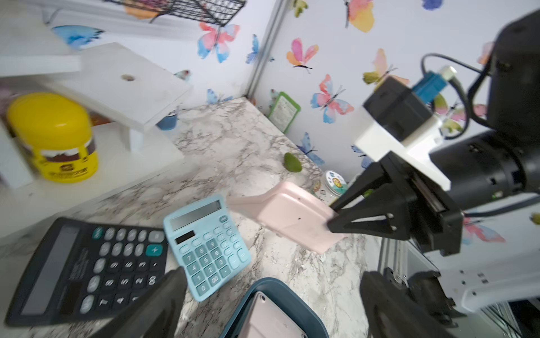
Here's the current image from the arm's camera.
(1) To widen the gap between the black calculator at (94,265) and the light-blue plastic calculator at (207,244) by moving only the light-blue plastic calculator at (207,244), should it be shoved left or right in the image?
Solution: right
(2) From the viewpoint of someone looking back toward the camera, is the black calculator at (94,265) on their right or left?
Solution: right
